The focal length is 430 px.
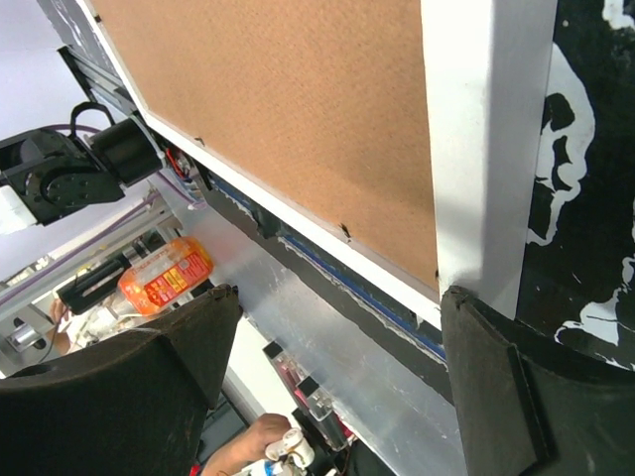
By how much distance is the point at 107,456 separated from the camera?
0.07 m

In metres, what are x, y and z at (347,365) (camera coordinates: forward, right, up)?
(0.457, 0.033, -0.136)

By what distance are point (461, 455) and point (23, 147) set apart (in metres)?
0.48

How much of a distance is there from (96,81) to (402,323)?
0.59 meters

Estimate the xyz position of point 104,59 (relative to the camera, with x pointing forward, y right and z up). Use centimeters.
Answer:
(49.8, -23.3, 19.8)

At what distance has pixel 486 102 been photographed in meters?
0.10

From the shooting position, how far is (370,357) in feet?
1.21

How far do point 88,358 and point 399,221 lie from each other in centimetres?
11.6

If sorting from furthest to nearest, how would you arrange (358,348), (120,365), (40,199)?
(40,199)
(358,348)
(120,365)

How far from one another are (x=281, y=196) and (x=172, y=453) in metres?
0.17

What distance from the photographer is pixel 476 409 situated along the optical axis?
10.3 centimetres

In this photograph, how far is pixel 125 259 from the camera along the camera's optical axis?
90.7 centimetres

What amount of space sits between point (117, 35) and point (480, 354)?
1.138 feet

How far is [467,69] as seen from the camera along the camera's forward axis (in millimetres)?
96

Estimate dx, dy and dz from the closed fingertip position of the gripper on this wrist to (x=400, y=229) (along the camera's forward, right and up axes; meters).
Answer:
(0.021, 0.027, 0.023)

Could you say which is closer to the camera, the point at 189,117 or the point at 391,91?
the point at 391,91

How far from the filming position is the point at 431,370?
275 millimetres

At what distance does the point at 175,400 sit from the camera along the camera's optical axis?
10.0 cm

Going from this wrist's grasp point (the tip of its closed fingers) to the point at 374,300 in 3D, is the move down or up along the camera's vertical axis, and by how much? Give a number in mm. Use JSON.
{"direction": "down", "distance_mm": 23}

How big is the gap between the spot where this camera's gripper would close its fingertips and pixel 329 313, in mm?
244

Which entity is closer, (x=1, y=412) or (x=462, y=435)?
(x=1, y=412)

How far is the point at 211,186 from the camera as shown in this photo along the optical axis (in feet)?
1.49

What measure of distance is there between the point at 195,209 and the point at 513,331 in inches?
22.56

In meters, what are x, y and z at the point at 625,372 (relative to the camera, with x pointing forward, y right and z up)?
(0.066, 0.051, -0.022)

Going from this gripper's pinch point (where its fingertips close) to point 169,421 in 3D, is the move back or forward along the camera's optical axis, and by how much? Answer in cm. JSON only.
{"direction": "back", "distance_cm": 5.2}

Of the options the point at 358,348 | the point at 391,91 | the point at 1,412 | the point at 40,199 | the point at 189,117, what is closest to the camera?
the point at 1,412

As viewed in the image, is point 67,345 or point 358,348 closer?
point 358,348
